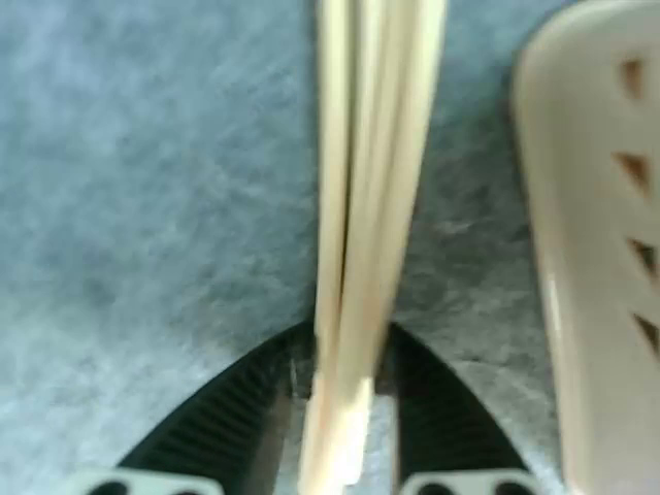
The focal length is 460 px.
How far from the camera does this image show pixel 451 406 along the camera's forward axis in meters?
0.095

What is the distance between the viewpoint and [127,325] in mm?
133

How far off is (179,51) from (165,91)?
10 mm

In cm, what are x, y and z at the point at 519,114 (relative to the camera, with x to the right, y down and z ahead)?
(4.5, -3.4, 11.8)

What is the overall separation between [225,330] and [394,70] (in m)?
0.085

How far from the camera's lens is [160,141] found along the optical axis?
0.386ft

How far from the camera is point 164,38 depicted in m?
0.110

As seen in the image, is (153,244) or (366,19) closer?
(366,19)

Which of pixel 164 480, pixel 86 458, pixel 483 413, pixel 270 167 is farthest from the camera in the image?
pixel 86 458

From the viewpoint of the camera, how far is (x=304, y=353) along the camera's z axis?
0.388ft

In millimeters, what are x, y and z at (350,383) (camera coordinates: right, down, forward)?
(2, 36, 126)

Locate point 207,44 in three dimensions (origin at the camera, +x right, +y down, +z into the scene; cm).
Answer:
(-3.2, -4.9, 11.1)

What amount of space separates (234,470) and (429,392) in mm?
42

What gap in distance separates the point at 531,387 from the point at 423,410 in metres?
0.067

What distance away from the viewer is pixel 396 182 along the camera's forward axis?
110 mm

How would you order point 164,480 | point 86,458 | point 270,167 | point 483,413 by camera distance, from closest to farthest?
point 164,480
point 483,413
point 270,167
point 86,458

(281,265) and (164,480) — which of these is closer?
(164,480)

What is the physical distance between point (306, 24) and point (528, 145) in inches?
2.47

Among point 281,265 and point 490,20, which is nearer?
point 490,20

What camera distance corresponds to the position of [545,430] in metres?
0.151

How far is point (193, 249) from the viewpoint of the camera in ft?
0.418

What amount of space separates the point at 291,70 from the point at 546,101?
63 mm

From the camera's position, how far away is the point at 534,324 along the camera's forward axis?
138 mm
